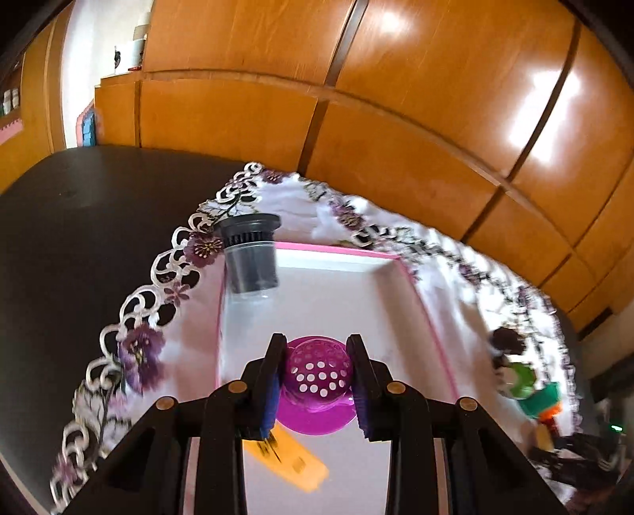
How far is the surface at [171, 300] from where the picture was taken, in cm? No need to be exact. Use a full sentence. From where the picture was taken, the surface at [171, 300] is about 19cm away.
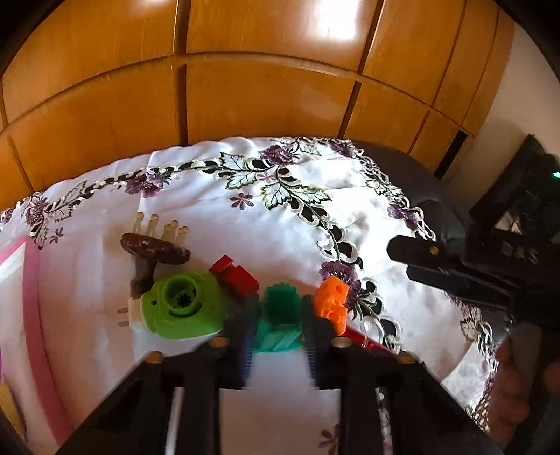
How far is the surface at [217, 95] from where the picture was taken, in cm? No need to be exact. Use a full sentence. From where the picture was taken, the surface at [217, 95] is about 31cm away.
